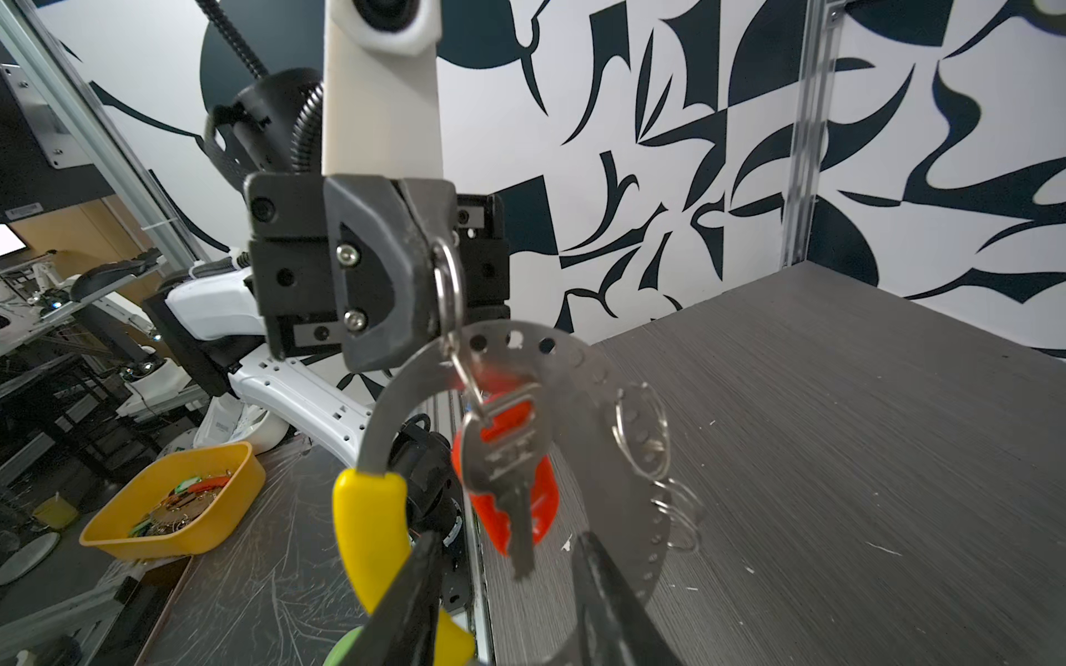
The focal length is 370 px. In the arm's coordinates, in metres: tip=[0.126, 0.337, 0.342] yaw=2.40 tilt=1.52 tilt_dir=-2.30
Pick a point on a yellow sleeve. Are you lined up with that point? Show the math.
Yellow sleeve: at (369, 518)
Going straight down, the gripper lands: below the picture
Error right in the picture ≈ -0.032 m
Error up in the picture ≈ 0.005 m
Picture right, in the arm's axes = (cos(yaw), sin(yaw)) = (cos(2.40), sin(2.40)) = (-0.737, 0.675)
Picture up, in the arm's axes = (-sin(yaw), cos(yaw)) = (-0.675, -0.737)
Move = error right × picture right + error up × picture up = -0.032 × (-0.737, 0.675) + 0.005 × (-0.675, -0.737) = (0.020, -0.025) m
New position = tip + move = (0.126, 0.337) + (0.020, -0.025) = (0.146, 0.312) m
Length of the move = √(0.020² + (-0.025)²) = 0.032 m
Lined up (within 0.02 m)? 0.032 ≥ 0.02, so no
